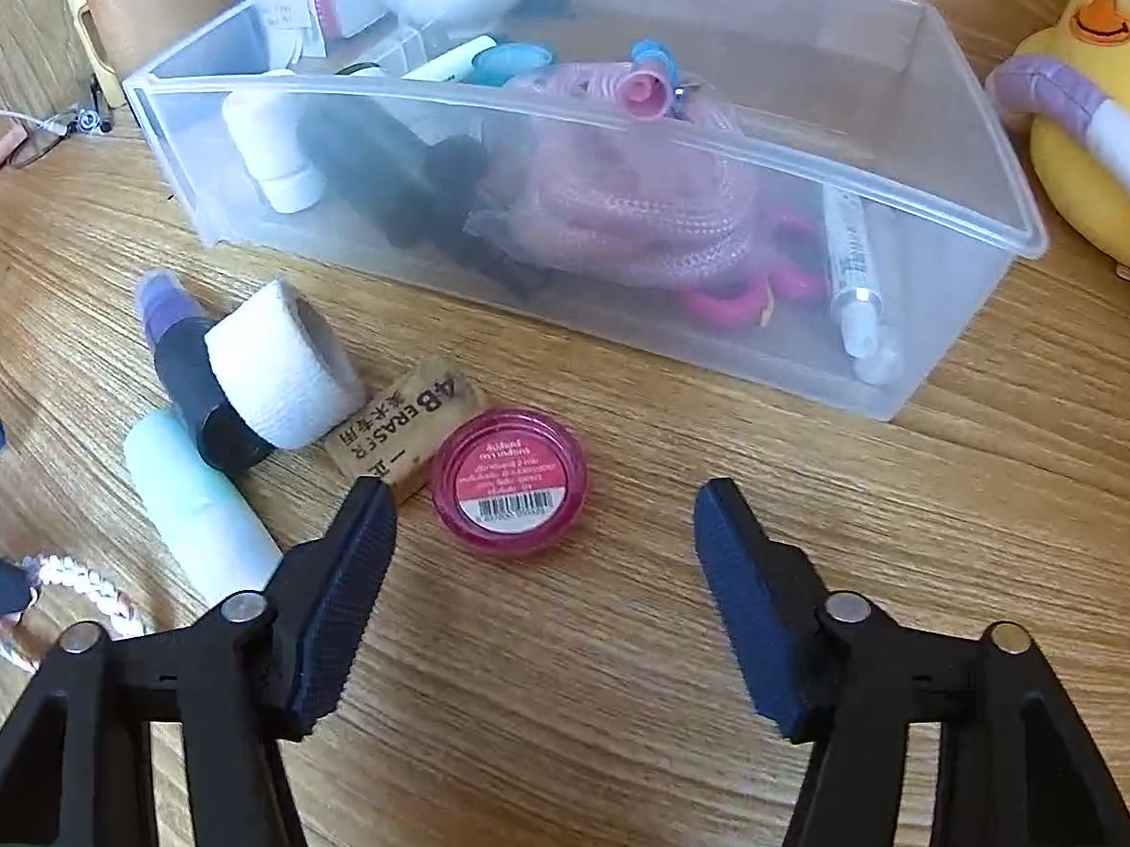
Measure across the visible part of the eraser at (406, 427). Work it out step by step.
True size ≈ 3.8 cm
Edge pixels: (357, 477), (463, 372)
Size in the image = sqrt((463 - 357)^2 + (477 - 372)^2) = 149 px
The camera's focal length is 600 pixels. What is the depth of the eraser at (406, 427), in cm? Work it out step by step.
Depth = focal length * true size / size in the image = 600 * 3.8 / 149 = 15.3 cm
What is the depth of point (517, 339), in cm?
17.2
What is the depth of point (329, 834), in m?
0.09
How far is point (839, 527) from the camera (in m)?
0.13
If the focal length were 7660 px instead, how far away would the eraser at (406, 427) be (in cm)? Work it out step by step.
Depth = focal length * true size / size in the image = 7660 * 3.8 / 149 = 195.4 cm
